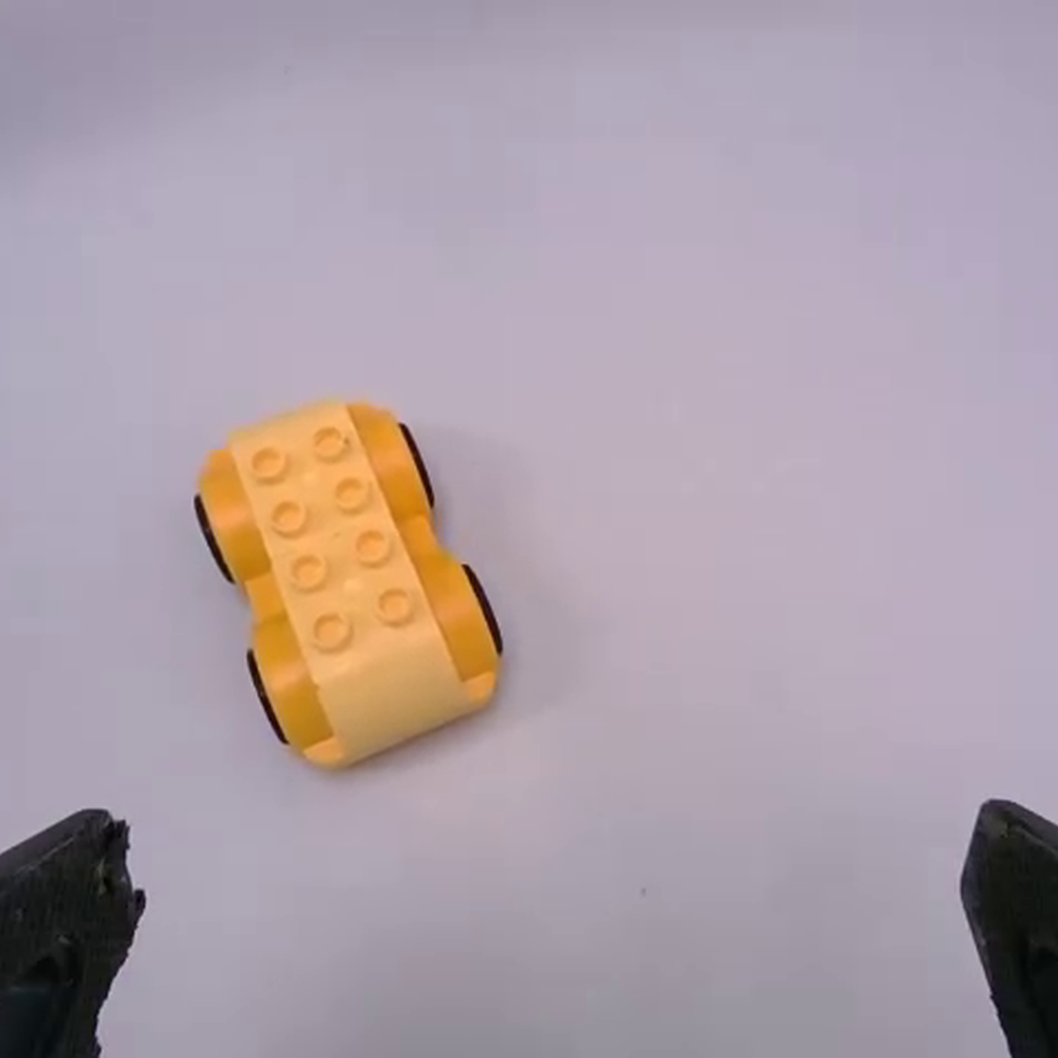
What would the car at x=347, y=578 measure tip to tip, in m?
0.09 metres, roughly.
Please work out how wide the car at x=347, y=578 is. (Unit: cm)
Just about 5 centimetres.
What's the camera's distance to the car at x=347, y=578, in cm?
21 centimetres or so.
